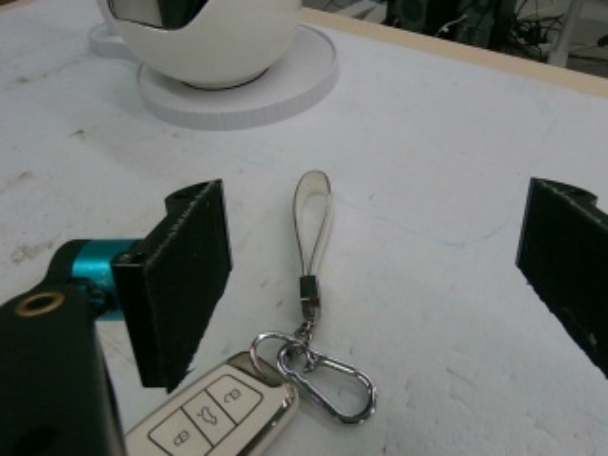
Prompt: Who is nearer to the camera, the metal clip at column 329, row 379 or the spot at pixel column 227, row 95?
Response: metal clip at column 329, row 379

Prompt: Can you tell me which is farther away, the spot at pixel column 572, row 329 or the spot at pixel column 405, row 293?
Response: spot at pixel column 405, row 293

Prompt: Which of these two is further from the camera: the spot at pixel column 227, row 430, the spot at pixel column 18, row 190?
Response: spot at pixel column 18, row 190

Prompt: Calculate the distance from the spot at pixel column 227, row 95 to the metal clip at column 329, row 379. Use m. Number only.
Response: 0.225

Prompt: Please report the distance between the lens and the spot at pixel column 441, row 179. Use m. Number only.
Response: 0.251

Prompt: Estimate how far the spot at pixel column 367, row 143 lies from the spot at pixel column 441, row 179 in the physical scene. Use m. Number only.
Response: 0.059

Prompt: The spot at pixel column 367, row 143 is how far from the camera? Use m. Number only.
Response: 0.282

